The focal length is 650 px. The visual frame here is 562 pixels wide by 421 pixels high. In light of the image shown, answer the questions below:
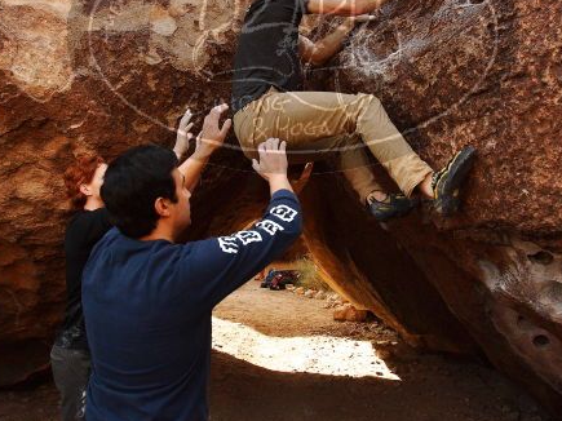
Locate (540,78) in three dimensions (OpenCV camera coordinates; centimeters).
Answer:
(85, -44, 209)

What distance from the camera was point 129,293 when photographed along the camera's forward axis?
5.11ft

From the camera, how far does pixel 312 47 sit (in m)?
3.01

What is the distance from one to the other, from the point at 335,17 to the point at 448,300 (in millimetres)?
1555

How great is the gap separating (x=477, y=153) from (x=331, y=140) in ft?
2.04

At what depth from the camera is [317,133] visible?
8.20 ft

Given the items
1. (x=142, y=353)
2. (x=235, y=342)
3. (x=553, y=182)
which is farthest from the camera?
(x=235, y=342)

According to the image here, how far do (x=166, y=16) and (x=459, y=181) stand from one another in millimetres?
1573

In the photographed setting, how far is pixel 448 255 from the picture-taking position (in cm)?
279

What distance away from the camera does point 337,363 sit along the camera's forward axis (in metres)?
4.80

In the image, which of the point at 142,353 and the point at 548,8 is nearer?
the point at 142,353

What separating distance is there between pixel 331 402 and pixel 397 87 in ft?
6.78

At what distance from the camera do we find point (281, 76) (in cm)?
263

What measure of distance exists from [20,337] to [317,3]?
8.25ft

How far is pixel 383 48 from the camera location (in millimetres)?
2772

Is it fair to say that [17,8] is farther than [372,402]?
No

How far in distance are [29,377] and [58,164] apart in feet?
5.43

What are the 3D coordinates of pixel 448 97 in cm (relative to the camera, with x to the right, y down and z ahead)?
(63, -42, 239)

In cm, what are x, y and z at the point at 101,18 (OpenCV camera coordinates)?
(-80, -85, 285)

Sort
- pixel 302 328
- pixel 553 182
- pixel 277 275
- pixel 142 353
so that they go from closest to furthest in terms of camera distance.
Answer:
1. pixel 142 353
2. pixel 553 182
3. pixel 302 328
4. pixel 277 275

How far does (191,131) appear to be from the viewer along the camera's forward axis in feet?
10.1

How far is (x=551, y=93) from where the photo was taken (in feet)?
6.76

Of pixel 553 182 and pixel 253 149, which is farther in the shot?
pixel 253 149
